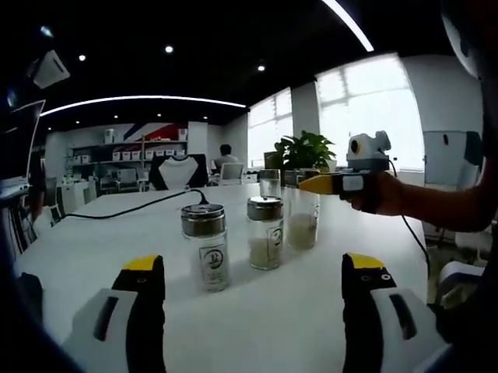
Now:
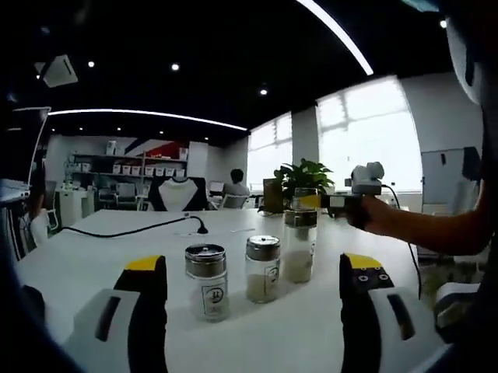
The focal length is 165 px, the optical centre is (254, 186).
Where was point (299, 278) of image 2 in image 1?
[303, 244]
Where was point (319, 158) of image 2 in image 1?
[320, 132]
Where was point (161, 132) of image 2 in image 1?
[159, 115]
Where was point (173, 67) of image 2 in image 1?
[167, 49]
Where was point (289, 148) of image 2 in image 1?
[290, 123]
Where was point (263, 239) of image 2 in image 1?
[265, 199]
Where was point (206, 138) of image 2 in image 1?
[205, 117]
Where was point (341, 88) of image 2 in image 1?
[340, 64]
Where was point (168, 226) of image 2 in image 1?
[169, 201]
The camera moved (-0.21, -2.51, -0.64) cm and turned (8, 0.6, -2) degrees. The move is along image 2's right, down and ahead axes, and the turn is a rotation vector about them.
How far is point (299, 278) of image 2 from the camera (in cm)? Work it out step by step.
In image 1: (303, 244)
Lens distortion: too large to triangulate
Depth by eye ≈ 23.1 cm
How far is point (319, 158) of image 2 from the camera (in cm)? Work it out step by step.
In image 1: (320, 132)
Lens distortion: too large to triangulate
Depth by eye ≈ 265.7 cm
